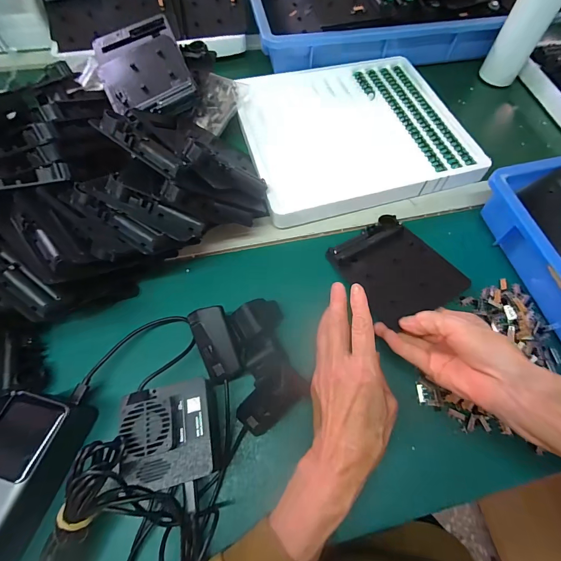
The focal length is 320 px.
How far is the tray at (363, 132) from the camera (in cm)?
49.8
